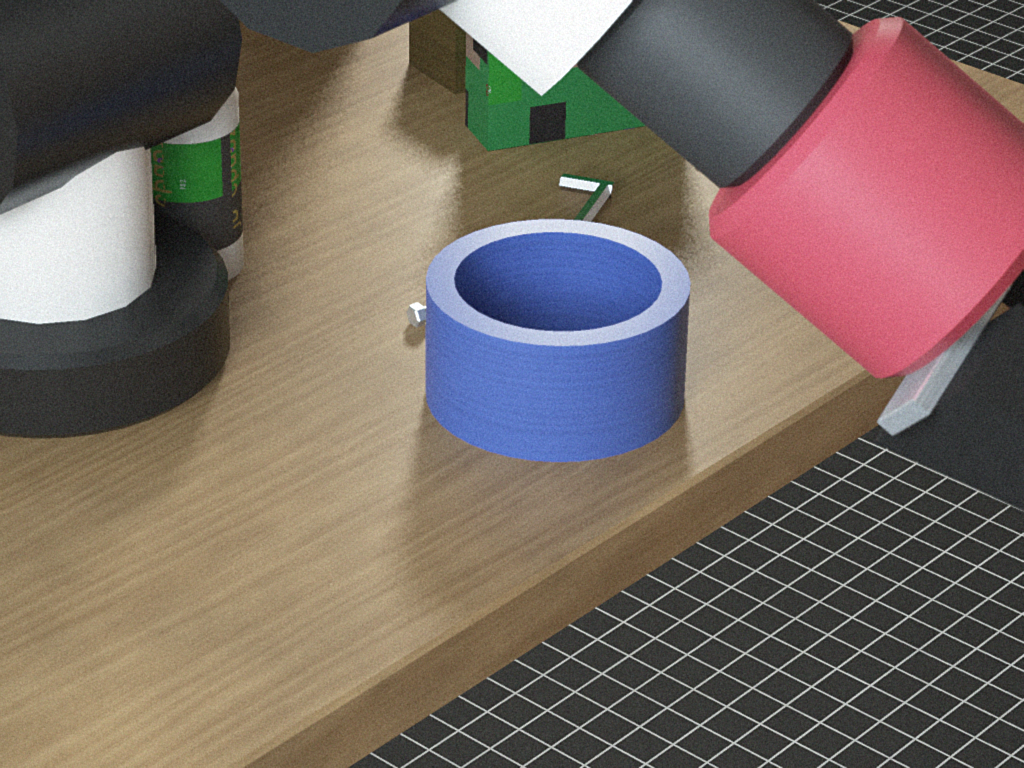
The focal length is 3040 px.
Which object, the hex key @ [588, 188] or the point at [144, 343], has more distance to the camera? I'd go with the hex key @ [588, 188].
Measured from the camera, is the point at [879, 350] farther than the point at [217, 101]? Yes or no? no
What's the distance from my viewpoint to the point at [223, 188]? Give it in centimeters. About 118.1 cm from the camera.
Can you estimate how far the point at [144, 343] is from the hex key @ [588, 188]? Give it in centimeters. Best guess: 25.1 cm.
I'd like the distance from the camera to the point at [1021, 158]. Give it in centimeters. Close to 75.7 cm.
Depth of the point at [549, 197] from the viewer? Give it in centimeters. Somewhere near 127.0 cm.
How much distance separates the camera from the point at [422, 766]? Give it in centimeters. That's 191.0 cm.
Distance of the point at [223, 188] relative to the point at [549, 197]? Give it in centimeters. approx 15.6 cm
